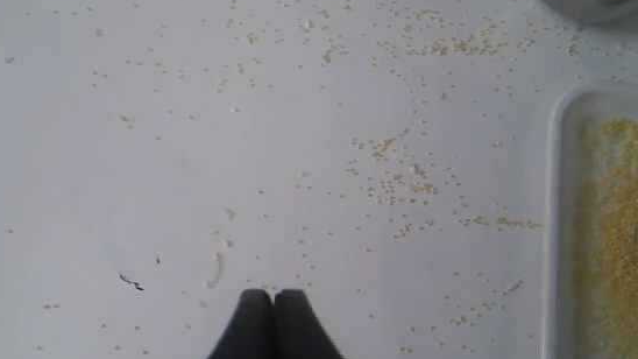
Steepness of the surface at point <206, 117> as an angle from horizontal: 0 degrees
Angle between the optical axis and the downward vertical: 18 degrees
